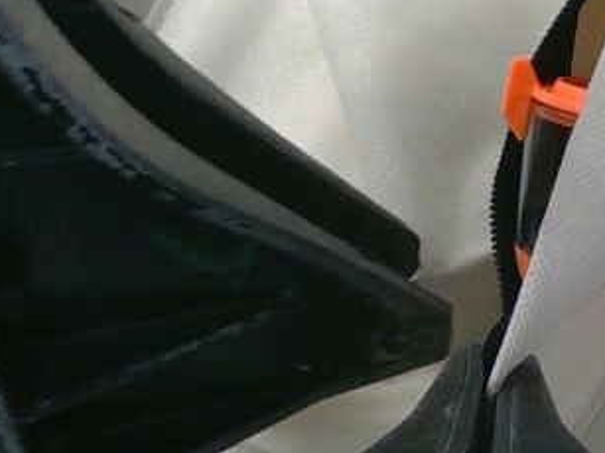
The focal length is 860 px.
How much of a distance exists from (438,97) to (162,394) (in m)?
0.098

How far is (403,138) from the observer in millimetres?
212

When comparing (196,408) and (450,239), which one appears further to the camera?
(450,239)

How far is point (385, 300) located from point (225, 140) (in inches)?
1.71

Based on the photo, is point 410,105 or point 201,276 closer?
point 201,276

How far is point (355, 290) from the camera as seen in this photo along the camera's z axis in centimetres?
15.6

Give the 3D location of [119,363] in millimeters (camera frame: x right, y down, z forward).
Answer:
(-28, 22, 146)

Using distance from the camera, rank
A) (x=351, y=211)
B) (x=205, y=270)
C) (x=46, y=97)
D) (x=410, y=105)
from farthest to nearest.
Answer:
(x=410, y=105) > (x=351, y=211) > (x=205, y=270) > (x=46, y=97)

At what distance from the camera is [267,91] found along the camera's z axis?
0.824ft

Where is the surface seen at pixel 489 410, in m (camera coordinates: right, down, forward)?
(0.025, 0.025, 0.112)

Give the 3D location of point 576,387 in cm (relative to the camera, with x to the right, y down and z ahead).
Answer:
(4.9, 2.9, 14.9)

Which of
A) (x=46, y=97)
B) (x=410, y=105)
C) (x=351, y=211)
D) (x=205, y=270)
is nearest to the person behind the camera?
(x=46, y=97)

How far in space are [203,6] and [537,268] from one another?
18.0 centimetres

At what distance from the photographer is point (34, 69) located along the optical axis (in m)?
0.114

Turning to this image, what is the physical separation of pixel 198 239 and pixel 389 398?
86 millimetres

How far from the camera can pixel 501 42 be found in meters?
0.199

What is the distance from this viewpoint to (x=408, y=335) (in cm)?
16.5

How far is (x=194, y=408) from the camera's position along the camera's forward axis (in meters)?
0.158

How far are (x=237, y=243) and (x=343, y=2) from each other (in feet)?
0.348

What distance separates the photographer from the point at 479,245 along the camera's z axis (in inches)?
7.68

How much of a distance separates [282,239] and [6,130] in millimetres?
44

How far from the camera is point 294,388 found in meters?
0.163
